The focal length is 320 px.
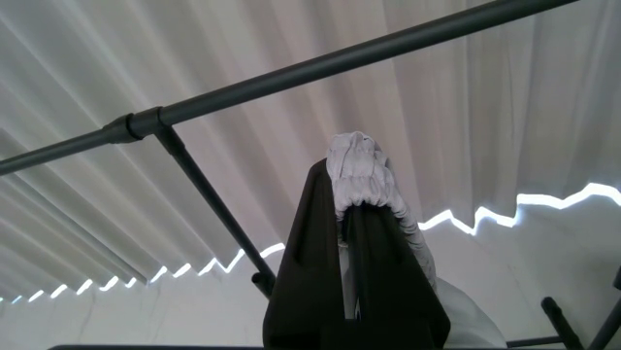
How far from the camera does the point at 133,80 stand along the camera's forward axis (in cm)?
102.7

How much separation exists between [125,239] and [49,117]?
2.277ft

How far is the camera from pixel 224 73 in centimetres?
101.3

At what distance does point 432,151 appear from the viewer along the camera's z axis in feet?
3.90

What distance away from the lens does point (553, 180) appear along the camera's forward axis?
4.185 ft

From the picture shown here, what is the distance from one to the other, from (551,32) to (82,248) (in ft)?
6.90

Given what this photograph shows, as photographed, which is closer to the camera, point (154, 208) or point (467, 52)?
point (467, 52)

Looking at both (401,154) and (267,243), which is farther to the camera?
(267,243)

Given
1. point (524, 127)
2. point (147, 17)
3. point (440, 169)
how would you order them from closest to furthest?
point (147, 17)
point (524, 127)
point (440, 169)

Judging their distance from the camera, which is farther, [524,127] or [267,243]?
[267,243]

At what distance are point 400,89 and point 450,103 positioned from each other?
17.9cm

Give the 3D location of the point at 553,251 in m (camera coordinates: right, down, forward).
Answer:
(0.952, 0.286, 1.212)

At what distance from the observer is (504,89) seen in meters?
1.00

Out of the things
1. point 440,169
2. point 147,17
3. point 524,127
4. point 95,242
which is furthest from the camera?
point 95,242

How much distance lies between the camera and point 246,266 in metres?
1.61

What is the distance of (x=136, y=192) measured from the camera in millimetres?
1363

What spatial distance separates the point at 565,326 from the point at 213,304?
4.568 ft

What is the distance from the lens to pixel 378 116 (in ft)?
3.61

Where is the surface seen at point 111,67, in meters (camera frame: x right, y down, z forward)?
(-0.634, -0.353, 1.003)

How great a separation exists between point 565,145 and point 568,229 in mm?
349

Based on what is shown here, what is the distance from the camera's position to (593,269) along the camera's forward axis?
1129mm

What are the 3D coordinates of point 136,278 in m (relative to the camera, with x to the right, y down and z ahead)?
(-0.951, 0.559, 1.730)

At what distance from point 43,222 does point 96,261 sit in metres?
0.33
